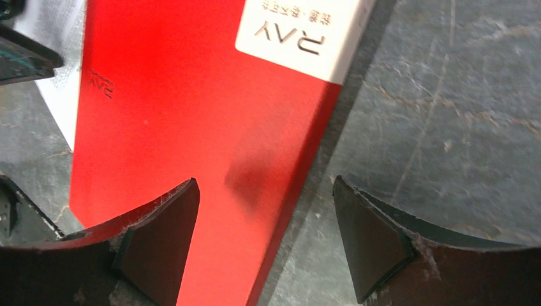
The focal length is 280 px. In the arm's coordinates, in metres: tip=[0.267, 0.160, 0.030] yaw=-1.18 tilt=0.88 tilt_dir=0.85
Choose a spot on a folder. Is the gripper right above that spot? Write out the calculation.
Folder: at (192, 115)
Spot straight below the gripper: (269, 183)
Gap right in the image ~ -0.058 m
Gap up in the image ~ 0.038 m
Image right, in the arm's axes = (cos(yaw), sin(yaw)) = (cos(-1.18), sin(-1.18)) = (0.381, -0.925)
Image up, in the arm's axes = (-sin(yaw), cos(yaw)) = (0.925, 0.381)
Move = gap right * image right + gap up * image up = -0.058 * (0.381, -0.925) + 0.038 * (0.925, 0.381) = (0.013, 0.068) m
Target = tip + move = (0.267, 0.160) + (0.013, 0.068) = (0.280, 0.228) m
Length of the move = sqrt(0.013**2 + 0.068**2) = 0.069 m
Lined up (within 0.02 m)? 0.069 >= 0.02, so no
